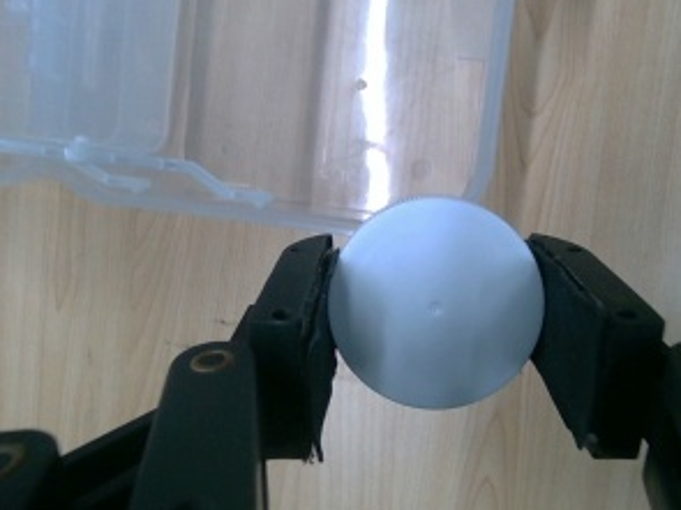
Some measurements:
### Between the white ball seen at (x=435, y=301) and the spot at (x=382, y=75), which is further from where the shot was taken?
Options: the white ball seen at (x=435, y=301) | the spot at (x=382, y=75)
the spot at (x=382, y=75)

### Would you say the spot at (x=116, y=301) is behind the spot at (x=622, y=303), depth-wise, from the camera's view?
Options: No | Yes
Yes

### The spot at (x=439, y=317) vs the spot at (x=123, y=402): is the first one nearer the camera?
Options: No | Yes
Yes

